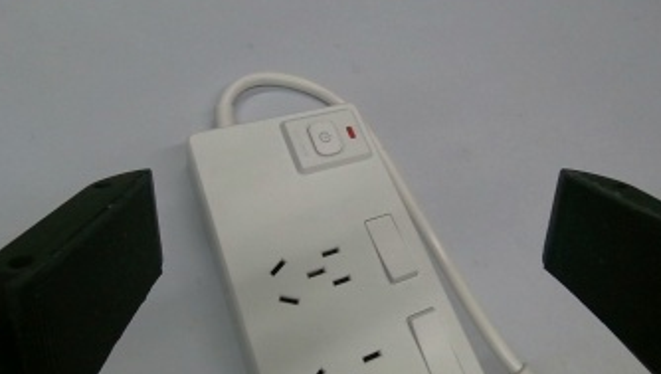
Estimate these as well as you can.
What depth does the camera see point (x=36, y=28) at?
Somewhere near 222 millimeters.
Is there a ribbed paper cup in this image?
no
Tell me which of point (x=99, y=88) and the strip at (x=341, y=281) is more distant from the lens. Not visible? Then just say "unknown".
Point (x=99, y=88) is further away.
